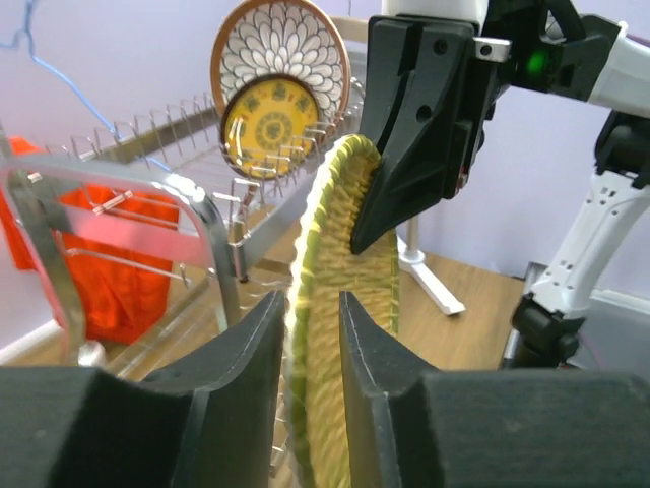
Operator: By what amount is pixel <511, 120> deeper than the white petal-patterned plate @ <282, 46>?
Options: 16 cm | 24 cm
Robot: 24 cm
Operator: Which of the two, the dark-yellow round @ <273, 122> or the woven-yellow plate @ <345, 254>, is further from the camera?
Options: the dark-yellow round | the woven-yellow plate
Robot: the dark-yellow round
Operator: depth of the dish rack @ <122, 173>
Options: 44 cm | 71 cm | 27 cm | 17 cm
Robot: 27 cm
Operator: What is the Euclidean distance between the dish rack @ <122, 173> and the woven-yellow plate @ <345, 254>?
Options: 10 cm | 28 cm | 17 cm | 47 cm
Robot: 17 cm
